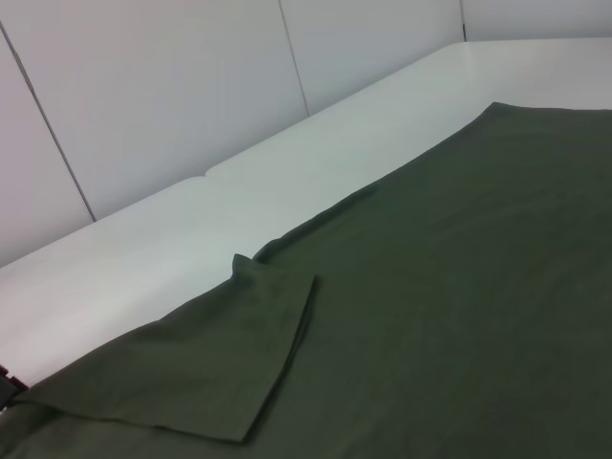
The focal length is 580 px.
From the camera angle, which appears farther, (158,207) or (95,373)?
(158,207)

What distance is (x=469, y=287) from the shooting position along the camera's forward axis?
1.445ft

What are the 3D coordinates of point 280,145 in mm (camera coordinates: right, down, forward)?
(-46, -130, 877)

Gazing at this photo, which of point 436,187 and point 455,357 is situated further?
point 436,187

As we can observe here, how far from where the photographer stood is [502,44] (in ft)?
3.372

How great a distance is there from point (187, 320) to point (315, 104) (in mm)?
579

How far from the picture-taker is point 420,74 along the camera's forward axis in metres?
1.011

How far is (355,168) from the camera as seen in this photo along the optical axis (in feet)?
2.357

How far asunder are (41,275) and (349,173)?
0.383 meters

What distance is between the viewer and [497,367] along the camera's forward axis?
0.361 meters

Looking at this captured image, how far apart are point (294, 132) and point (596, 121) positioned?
1.440 ft

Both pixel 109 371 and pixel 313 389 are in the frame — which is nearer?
pixel 313 389

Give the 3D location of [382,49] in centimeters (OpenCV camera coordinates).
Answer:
(12.8, -32.5, 103.6)

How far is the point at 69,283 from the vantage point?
2.113ft

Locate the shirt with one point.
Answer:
(459, 288)

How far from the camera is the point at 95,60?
2.494 feet

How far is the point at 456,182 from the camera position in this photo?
1.986 feet

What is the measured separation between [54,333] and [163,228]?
0.201 meters
